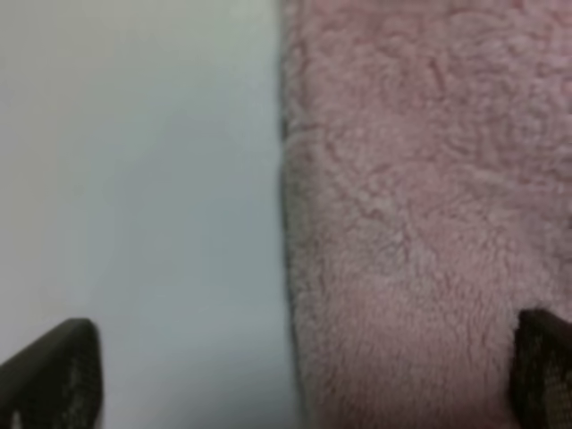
<question>please estimate depth for the surface at 238,29
(Unit: centimetres) No need to be exact.</question>
<answer>around 11 cm</answer>
<question>How far from the camera would you say the surface at 108,37 is? (Unit: centimetres) No need to be exact.</question>
<answer>around 11 cm</answer>
<question>What is the distance between the surface at 8,76 and the surface at 238,29, measured point to point? (Unit: centimetres) No need to be exact.</question>
<answer>around 5 cm</answer>
<question>Estimate, in the real 3D scene, the distance from the surface at 175,245 to the surface at 108,37. (Unit: centimetres) No need to be exact.</question>
<answer>around 5 cm</answer>
<question>What's the depth of the surface at 54,315 in this frame? (Unit: centimetres) No need to be exact.</question>
<answer>around 12 cm</answer>
<question>What distance separates the surface at 56,178 from the camera? (Unit: centimetres) No need to be exact.</question>
<answer>around 12 cm</answer>
<question>Could you work out the distance between the surface at 56,178 and the surface at 136,223? (Unit: centimetres) No need to be exact.</question>
<answer>around 2 cm</answer>
